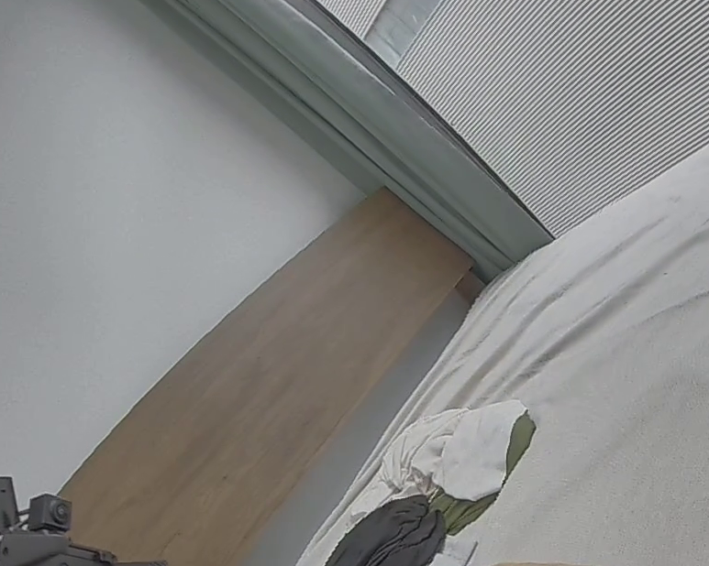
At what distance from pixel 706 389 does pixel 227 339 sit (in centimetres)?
104.6

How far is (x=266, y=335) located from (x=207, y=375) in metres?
0.175

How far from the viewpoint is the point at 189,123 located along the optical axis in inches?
60.56

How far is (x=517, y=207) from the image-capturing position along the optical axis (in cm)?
136.1

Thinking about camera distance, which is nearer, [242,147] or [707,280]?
[707,280]

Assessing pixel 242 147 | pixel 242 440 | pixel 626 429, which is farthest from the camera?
pixel 242 147

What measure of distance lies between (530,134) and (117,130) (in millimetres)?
1189

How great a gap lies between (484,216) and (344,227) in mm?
414

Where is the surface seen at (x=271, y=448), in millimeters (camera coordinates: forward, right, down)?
(1062, -202, 366)

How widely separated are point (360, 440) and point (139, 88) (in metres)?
1.297

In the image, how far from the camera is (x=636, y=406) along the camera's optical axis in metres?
0.387

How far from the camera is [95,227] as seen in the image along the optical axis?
4.133 ft

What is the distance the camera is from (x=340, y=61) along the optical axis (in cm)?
140.0

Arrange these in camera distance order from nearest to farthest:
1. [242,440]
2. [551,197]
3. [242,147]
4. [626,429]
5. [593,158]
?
[626,429] < [242,440] < [593,158] < [551,197] < [242,147]

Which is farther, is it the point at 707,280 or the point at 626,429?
the point at 707,280

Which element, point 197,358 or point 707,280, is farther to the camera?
point 197,358

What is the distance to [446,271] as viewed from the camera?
4.901 feet

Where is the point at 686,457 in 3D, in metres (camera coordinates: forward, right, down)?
(0.281, 0.248, 0.122)

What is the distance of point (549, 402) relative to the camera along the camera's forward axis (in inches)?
21.56

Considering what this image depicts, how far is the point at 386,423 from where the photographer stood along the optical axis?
1.238m

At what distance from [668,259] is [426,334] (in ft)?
3.031

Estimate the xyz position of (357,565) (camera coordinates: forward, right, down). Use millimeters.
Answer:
(535, -11, 350)

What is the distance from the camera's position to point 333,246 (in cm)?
141.0
